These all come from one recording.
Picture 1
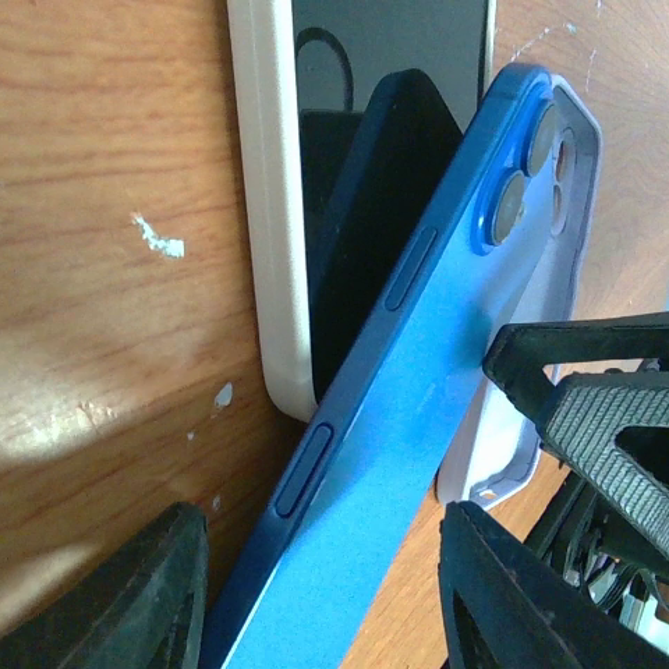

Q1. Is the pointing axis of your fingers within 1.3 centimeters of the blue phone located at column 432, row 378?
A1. No

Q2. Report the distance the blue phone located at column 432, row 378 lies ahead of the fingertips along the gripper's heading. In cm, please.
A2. Around 3 centimeters

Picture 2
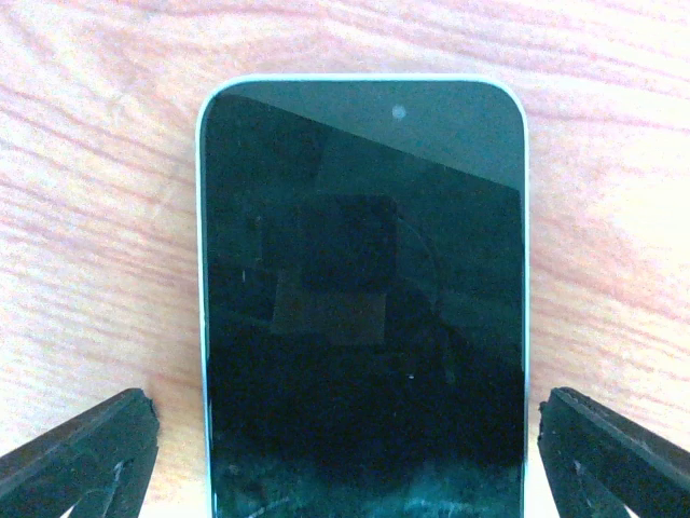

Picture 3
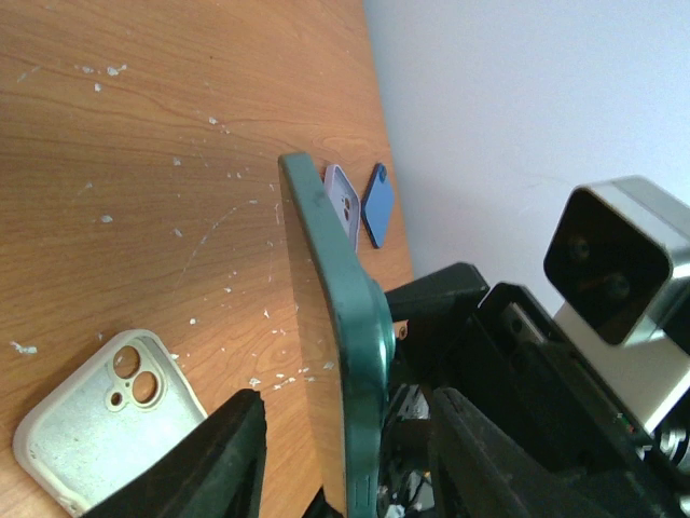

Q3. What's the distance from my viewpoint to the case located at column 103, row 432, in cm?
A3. Around 20 centimeters

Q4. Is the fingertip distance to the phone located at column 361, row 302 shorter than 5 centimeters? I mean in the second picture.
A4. Yes

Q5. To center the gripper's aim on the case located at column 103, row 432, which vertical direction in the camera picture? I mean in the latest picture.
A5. Down

